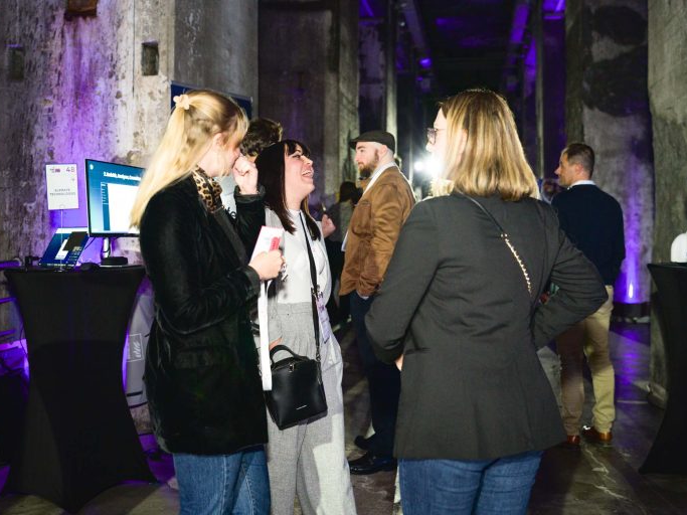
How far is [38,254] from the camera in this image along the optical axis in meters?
4.43

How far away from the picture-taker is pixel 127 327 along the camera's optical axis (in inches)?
133

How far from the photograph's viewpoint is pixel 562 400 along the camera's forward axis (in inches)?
171

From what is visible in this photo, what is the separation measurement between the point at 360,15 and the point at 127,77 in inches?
496

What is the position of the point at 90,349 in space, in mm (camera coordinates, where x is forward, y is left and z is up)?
(3220, 1183, -430)

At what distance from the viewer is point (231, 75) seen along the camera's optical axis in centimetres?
521

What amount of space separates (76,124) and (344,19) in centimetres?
664

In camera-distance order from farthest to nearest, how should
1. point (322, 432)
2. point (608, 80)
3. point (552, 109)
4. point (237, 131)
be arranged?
point (552, 109) → point (608, 80) → point (322, 432) → point (237, 131)

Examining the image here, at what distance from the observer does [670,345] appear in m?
3.65

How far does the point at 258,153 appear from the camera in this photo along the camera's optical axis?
2822 millimetres

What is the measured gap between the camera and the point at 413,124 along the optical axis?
2535 cm

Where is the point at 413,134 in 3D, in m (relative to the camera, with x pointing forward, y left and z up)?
(25.33, -2.58, 4.52)

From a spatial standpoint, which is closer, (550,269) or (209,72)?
(550,269)

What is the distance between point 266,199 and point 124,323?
1.19 meters

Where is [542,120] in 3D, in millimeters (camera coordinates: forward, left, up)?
(14595, -4207, 2900)

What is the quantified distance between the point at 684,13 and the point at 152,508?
15.0 feet

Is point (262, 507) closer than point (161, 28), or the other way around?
point (262, 507)

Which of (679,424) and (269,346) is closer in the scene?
(269,346)

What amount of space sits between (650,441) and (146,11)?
4125 mm

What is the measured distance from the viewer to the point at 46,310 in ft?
10.3

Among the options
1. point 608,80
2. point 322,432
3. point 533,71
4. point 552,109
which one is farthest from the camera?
point 533,71

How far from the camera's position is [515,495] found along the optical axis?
157 cm

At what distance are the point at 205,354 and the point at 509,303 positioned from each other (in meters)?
0.76
